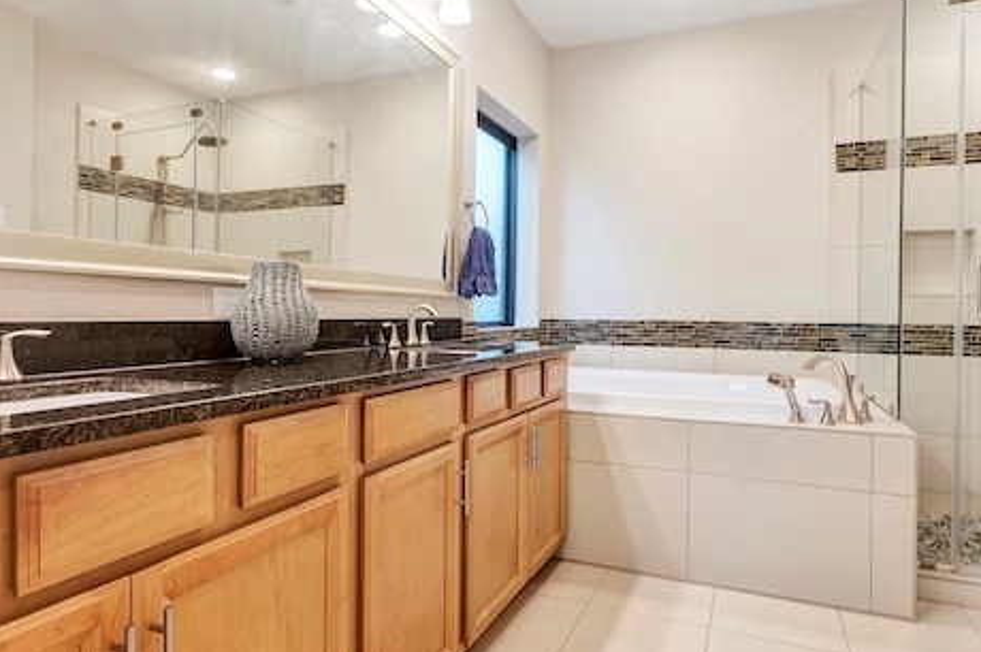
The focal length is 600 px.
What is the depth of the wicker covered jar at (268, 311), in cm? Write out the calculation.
Endpoints: (274, 260), (274, 363)
Actual size ≈ 24.8 cm
Apparent size = 363 - 260 = 103 px
Distance from the camera = focal length · actual size / apparent size = 600 · 24.8 / 103 = 144.5 cm
